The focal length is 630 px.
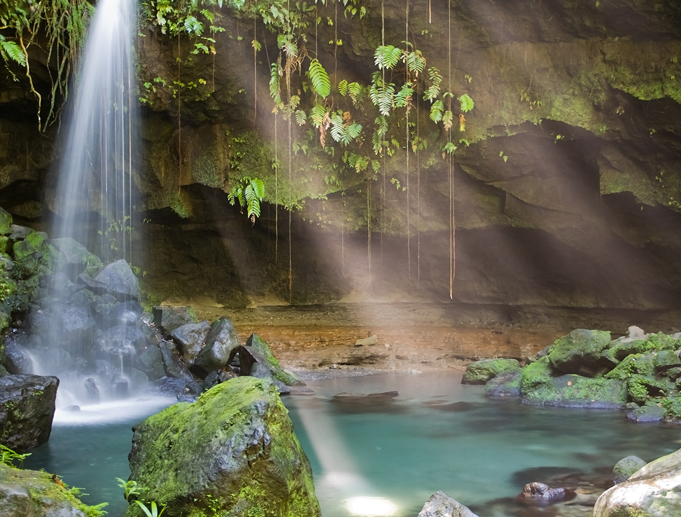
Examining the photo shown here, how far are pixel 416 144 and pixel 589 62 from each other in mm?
4007

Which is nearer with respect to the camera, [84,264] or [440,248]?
[84,264]

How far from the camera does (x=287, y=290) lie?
15.8 metres

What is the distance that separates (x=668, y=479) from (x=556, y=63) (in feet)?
37.2

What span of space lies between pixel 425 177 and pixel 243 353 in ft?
19.7

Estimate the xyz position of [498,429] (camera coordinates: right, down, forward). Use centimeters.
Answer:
(230, 250, 928)

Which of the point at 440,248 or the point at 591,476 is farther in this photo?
the point at 440,248

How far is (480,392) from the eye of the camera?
12.4 meters

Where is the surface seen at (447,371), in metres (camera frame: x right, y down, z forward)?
(2.53, 2.67, 15.04)

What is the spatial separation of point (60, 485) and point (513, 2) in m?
13.1

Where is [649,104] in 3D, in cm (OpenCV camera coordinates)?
(641, -319, 1320)

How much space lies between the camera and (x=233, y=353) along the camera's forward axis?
12146 millimetres

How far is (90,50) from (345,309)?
27.6 feet

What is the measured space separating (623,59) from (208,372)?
34.9ft

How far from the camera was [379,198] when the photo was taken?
593 inches

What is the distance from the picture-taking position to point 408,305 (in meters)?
16.6

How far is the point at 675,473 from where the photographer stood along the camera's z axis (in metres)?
4.30

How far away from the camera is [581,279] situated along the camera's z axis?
1593 cm

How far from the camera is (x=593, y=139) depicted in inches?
547

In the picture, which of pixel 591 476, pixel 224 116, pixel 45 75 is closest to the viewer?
pixel 591 476

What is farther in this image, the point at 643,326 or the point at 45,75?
the point at 643,326

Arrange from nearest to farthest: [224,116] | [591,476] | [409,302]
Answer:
[591,476]
[224,116]
[409,302]

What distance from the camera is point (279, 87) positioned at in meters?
13.4
